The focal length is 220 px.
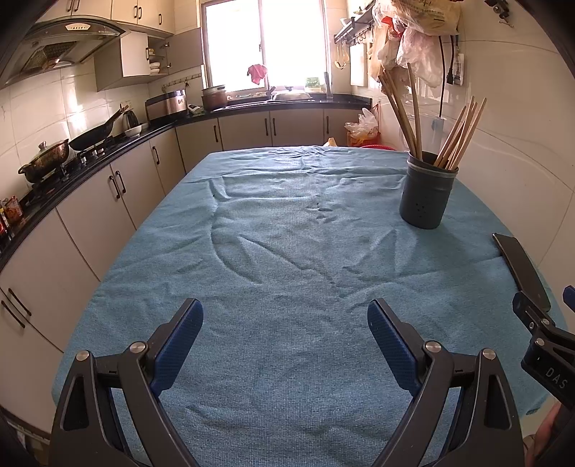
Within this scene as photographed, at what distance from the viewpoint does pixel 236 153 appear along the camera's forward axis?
0.589 metres

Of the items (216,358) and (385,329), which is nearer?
(385,329)

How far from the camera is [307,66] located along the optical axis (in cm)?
153.7

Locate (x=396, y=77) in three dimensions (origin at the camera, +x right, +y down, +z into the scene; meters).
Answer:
(0.549, -0.803, 0.774)

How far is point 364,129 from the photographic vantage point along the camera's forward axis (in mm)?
1155

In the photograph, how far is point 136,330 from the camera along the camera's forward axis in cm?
17.5

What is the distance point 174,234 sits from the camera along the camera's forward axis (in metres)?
0.301

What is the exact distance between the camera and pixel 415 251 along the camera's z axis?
252 millimetres

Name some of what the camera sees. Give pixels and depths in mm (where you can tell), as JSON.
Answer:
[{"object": "dark grey utensil holder", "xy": [428, 194], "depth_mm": 256}, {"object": "wok", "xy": [93, 135]}, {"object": "blue tablecloth", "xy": [288, 252], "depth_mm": 265}]

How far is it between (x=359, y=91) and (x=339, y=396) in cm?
191.0

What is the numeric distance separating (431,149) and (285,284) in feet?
1.741

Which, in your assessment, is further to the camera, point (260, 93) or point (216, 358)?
point (260, 93)

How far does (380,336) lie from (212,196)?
37.4 cm

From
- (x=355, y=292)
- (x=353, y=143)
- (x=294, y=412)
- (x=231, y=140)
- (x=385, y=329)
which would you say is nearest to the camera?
(x=385, y=329)

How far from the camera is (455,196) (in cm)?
37.0

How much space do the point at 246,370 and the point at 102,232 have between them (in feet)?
3.345

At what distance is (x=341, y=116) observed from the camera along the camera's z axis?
131.9 centimetres

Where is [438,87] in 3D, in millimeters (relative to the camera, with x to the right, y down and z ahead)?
(556, -552, 512)
